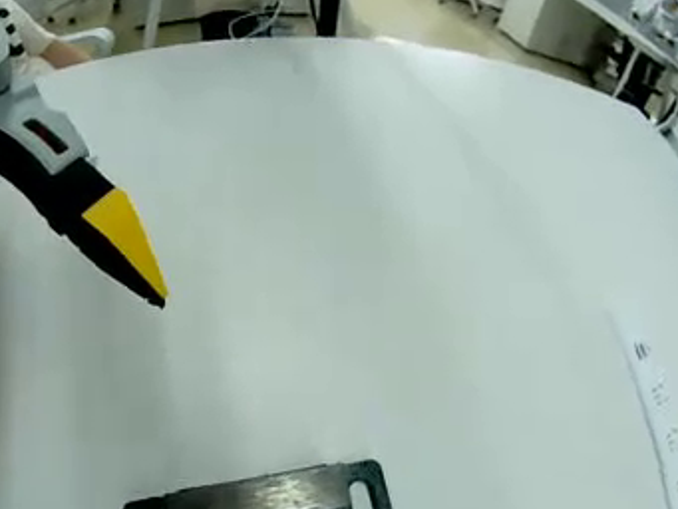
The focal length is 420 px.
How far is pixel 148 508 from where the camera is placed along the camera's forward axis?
0.163 metres

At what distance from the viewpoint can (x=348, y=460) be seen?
204mm

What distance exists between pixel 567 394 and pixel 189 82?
1.474 feet

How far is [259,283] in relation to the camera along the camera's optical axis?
0.264 m

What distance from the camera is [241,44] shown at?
0.489 m

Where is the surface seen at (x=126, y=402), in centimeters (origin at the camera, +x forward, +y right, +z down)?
(19.8, -11.5, 7.9)

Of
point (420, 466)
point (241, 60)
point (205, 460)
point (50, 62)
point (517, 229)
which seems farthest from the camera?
point (50, 62)

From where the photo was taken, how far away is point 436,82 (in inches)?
19.74

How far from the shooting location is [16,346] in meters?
0.201

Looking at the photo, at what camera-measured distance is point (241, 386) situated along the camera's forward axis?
218 millimetres

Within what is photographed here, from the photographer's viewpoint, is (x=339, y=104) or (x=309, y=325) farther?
(x=339, y=104)

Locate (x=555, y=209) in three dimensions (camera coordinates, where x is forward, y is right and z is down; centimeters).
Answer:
(39.0, 22.2, -5.5)

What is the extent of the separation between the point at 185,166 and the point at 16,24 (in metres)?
0.702

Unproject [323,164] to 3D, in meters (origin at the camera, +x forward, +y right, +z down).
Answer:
(0.349, -0.011, -0.076)

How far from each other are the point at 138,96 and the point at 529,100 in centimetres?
51.5

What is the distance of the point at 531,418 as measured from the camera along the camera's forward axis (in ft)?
0.798

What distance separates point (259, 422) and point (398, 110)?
13.74 inches

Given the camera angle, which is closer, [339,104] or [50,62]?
[339,104]

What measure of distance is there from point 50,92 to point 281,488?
19.06 inches

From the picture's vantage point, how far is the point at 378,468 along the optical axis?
202 millimetres

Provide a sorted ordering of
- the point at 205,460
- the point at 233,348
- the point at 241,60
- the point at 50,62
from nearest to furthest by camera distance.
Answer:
the point at 205,460 < the point at 233,348 < the point at 241,60 < the point at 50,62

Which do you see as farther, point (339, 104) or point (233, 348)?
point (339, 104)

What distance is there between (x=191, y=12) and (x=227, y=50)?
2268mm
